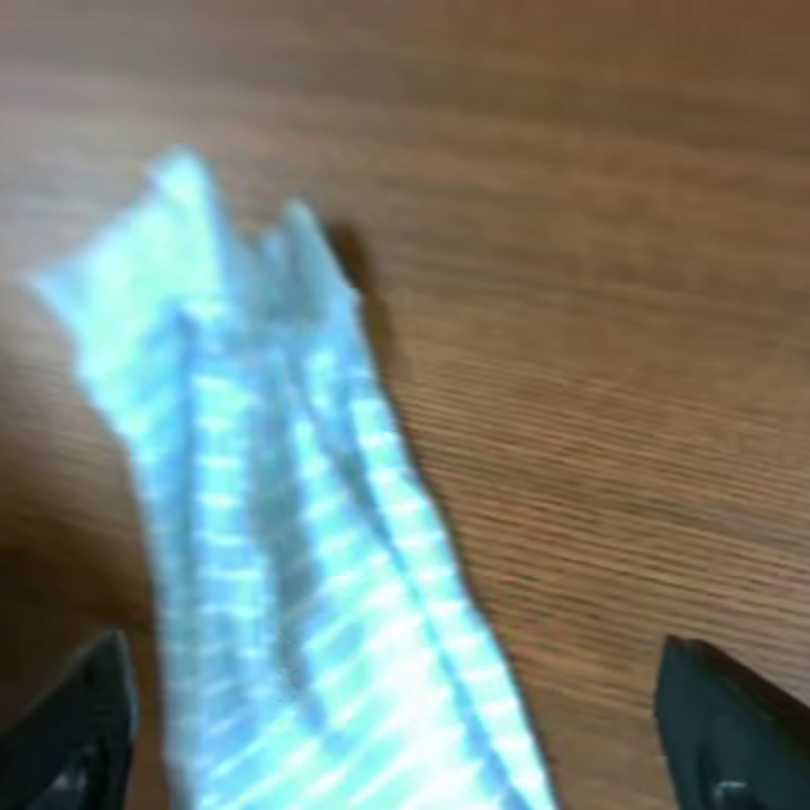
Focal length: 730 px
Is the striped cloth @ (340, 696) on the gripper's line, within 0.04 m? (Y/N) N.
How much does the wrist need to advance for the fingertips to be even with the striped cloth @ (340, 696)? 0.079 m.
